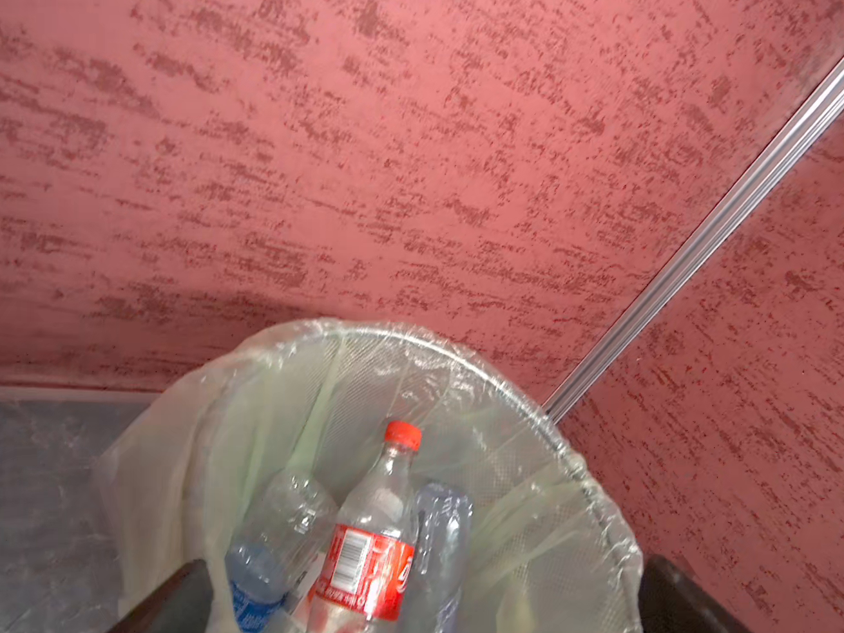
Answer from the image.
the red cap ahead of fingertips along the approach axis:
22.1cm
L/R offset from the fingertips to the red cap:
left by 1.5cm
